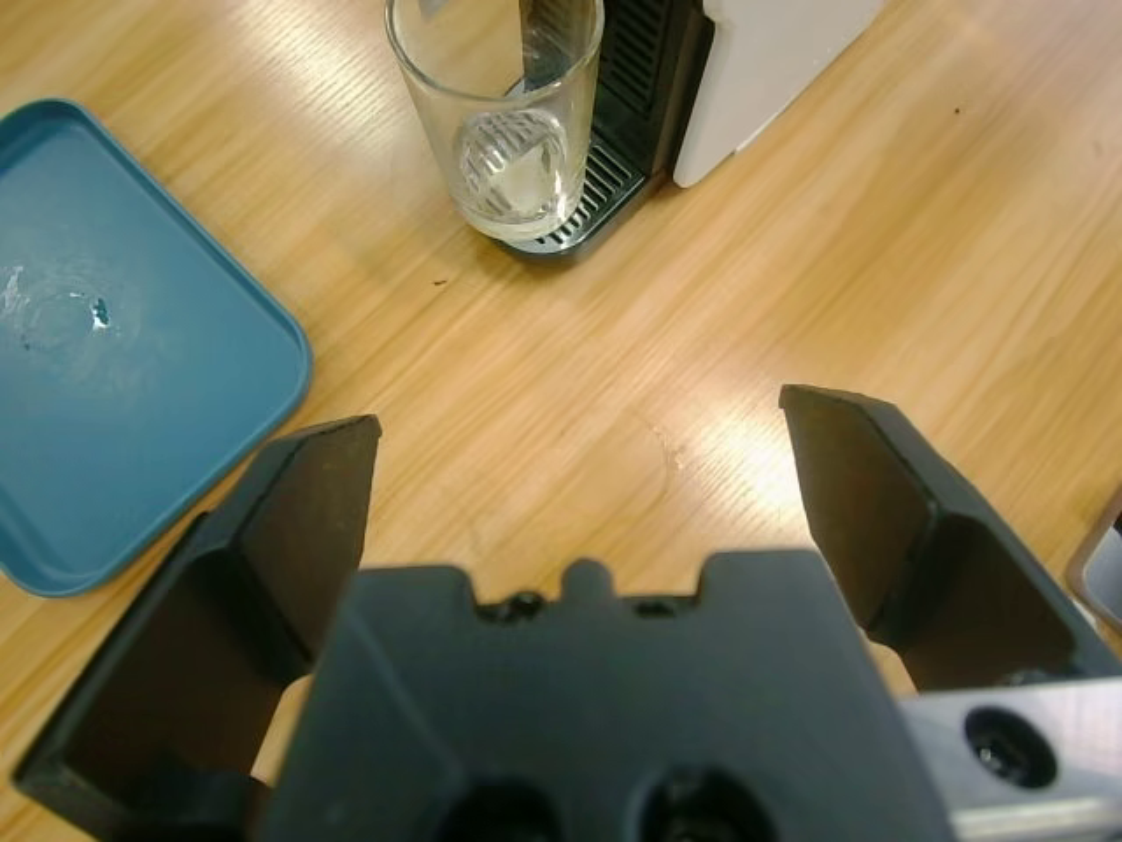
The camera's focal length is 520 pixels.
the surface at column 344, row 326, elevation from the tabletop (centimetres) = 0.0
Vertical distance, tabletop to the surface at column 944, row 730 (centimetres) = 20.3
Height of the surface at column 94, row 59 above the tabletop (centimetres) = 0.0
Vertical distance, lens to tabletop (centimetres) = 25.2
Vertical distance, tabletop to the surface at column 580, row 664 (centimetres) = 20.1
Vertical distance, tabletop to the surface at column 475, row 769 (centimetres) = 20.6
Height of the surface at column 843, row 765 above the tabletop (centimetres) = 20.8
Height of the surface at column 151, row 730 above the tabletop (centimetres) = 18.5
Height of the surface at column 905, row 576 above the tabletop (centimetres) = 17.4
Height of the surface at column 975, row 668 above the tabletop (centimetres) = 17.9
